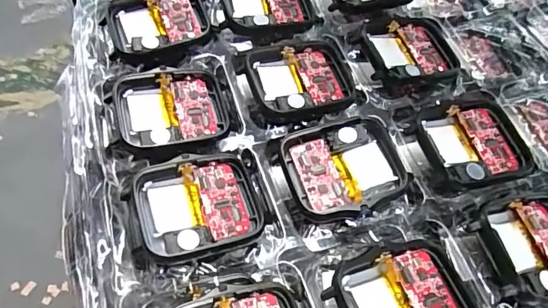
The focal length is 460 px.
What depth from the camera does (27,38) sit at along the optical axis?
1331 mm

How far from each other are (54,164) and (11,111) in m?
0.179

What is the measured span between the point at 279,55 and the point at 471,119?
0.088 meters

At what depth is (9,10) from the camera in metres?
1.360

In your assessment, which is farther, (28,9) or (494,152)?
(28,9)

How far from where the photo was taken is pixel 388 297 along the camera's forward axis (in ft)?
0.492

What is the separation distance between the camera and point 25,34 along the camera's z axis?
1.332 metres

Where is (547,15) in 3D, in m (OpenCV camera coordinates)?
(0.154, -0.078, 0.257)

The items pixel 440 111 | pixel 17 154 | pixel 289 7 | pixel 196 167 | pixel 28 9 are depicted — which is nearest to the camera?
pixel 196 167

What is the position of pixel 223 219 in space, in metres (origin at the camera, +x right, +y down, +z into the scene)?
(-0.018, 0.024, 0.165)

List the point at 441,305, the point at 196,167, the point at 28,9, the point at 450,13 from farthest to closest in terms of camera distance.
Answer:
the point at 28,9 → the point at 450,13 → the point at 196,167 → the point at 441,305

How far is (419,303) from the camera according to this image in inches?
5.86

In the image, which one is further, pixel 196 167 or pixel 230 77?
pixel 230 77

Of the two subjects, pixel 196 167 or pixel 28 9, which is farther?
pixel 28 9

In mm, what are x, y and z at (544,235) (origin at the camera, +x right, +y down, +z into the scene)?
(100, 30, 169)

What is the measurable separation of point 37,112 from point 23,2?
0.437 meters

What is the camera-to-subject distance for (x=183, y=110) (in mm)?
189

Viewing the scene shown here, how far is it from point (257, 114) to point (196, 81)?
0.032 m

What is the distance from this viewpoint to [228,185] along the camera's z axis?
6.79 inches

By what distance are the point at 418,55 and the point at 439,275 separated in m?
0.107

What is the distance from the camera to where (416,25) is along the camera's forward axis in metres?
0.227

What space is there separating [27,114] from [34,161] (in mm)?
124

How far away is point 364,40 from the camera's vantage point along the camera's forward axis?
213 millimetres
